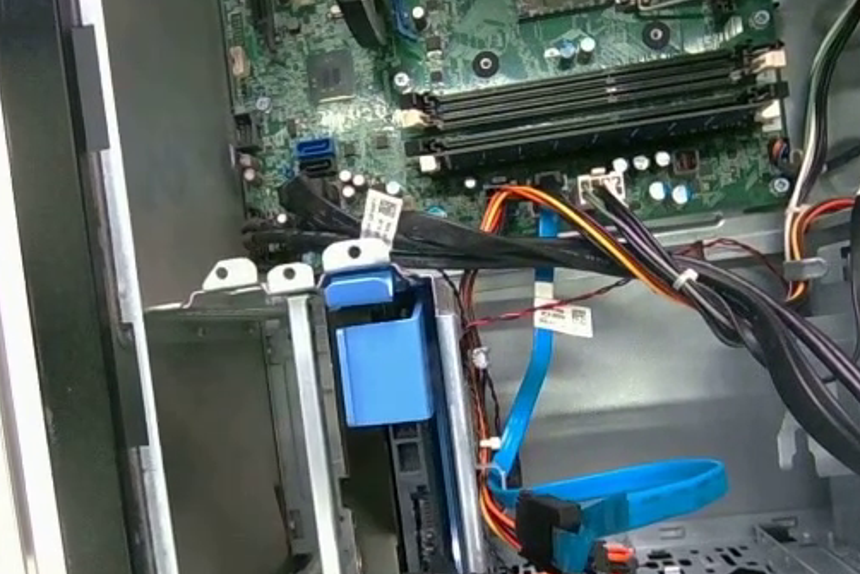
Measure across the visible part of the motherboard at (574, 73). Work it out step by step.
Real size ≈ 24.3 cm
Opposite edges: (232, 73), (780, 73)
Apparent size = 780 − 232 = 548 px
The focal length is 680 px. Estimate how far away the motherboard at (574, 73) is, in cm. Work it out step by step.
Distance from the camera = focal length × real size ÷ apparent size = 680 × 24.3 ÷ 548 = 30.2 cm
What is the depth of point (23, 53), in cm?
16.8
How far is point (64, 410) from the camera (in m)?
0.170
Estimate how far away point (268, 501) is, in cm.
31.2
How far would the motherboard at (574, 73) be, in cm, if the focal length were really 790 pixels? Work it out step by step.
Distance from the camera = focal length × real size ÷ apparent size = 790 × 24.3 ÷ 548 = 35.0 cm
